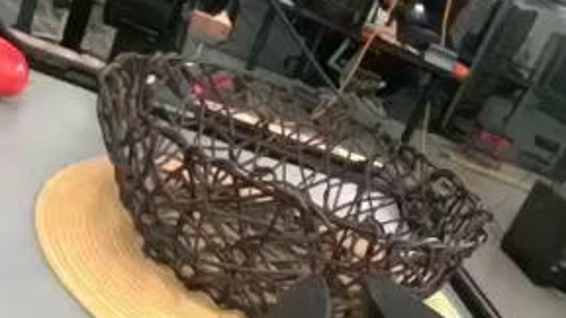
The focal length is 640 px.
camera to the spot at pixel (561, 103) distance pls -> About 206.0 in
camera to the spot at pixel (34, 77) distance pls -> About 27.2 in
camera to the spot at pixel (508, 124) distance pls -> About 208.0 in
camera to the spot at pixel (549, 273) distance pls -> About 132.9 in
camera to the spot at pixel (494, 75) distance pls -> About 204.3 in
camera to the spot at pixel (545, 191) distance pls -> About 139.1 in
